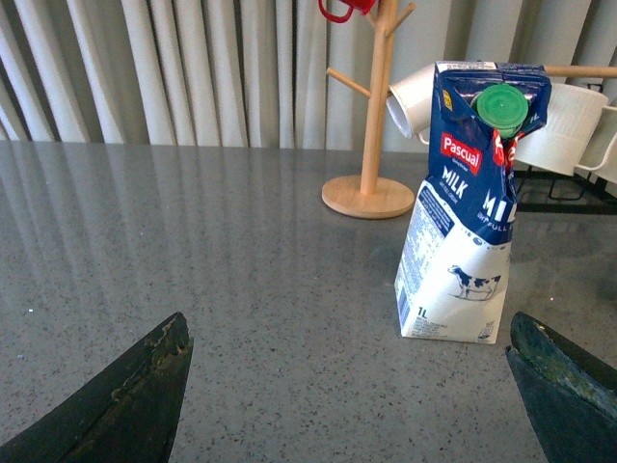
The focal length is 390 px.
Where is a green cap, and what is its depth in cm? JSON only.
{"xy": [502, 106], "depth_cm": 22.9}
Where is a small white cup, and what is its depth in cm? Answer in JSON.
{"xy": [555, 147], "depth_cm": 45.6}
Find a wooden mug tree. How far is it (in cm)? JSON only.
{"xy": [367, 195], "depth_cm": 52.4}
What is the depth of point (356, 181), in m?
0.563
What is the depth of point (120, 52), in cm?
67.1
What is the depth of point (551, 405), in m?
0.082
